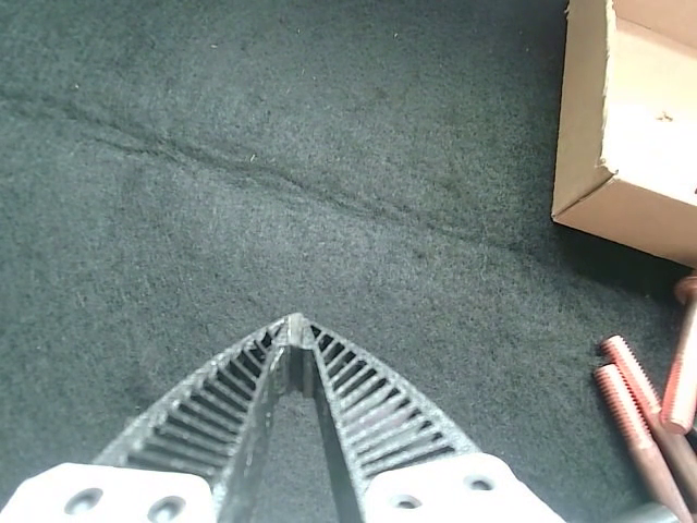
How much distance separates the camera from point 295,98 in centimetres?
18.7

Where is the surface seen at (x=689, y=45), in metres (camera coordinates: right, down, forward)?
(0.186, -0.110, 0.259)

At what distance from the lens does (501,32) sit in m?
0.23

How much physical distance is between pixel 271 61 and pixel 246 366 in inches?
5.08

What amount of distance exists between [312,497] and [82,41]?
17.0cm

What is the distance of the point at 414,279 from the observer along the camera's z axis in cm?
17.1

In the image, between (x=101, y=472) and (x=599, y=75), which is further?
(x=599, y=75)

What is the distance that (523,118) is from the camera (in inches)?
8.33

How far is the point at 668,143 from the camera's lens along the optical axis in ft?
0.75

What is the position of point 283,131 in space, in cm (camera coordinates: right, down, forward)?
(-1.9, -4.5, 18.1)

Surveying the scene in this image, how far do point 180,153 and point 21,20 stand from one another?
0.247ft

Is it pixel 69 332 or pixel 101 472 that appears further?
pixel 69 332

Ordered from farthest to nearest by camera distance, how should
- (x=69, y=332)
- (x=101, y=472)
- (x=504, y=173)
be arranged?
(x=504, y=173)
(x=69, y=332)
(x=101, y=472)

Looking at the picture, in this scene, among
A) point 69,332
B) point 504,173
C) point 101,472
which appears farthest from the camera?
point 504,173

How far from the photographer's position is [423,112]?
199 mm

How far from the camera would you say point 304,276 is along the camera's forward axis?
162 mm

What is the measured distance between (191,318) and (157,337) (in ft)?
0.04

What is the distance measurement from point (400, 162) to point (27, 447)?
147 mm

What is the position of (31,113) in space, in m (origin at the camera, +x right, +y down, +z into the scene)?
(-0.100, -0.046, 0.163)

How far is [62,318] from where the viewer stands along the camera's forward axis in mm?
142

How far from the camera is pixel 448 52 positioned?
0.707 ft

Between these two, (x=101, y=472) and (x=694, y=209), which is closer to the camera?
(x=101, y=472)

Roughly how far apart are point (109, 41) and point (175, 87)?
2.9 cm
